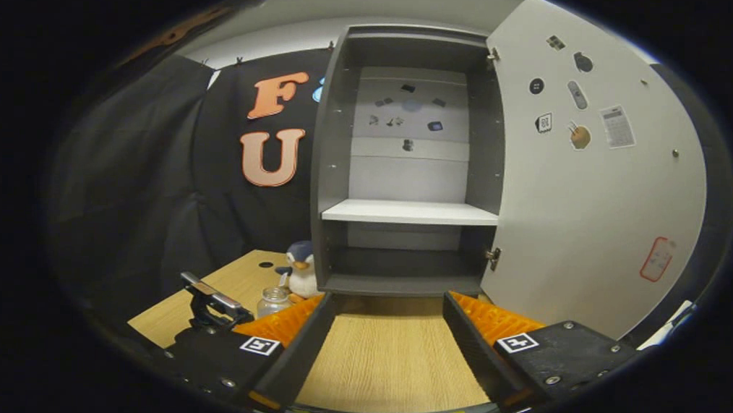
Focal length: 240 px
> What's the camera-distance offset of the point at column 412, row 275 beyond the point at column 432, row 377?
0.316 meters
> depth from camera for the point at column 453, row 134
0.769 meters
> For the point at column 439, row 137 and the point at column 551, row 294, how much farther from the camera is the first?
0.525 meters
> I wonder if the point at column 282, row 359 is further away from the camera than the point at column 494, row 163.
no
